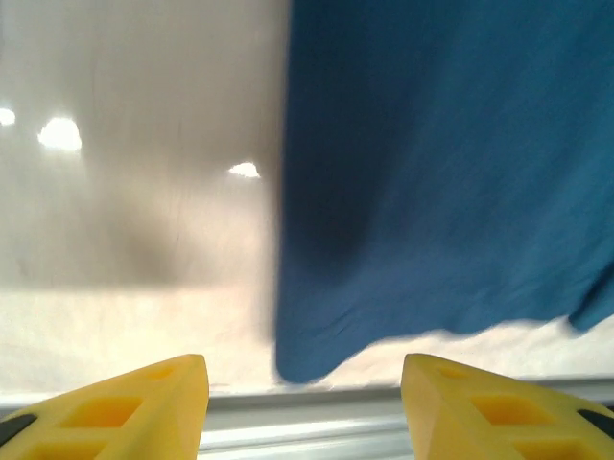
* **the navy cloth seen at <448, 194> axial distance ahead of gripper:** 1.5 inches.
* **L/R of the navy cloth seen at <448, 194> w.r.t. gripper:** Right.
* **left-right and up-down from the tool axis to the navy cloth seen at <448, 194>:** Right: 1.7 inches; up: 1.3 inches.
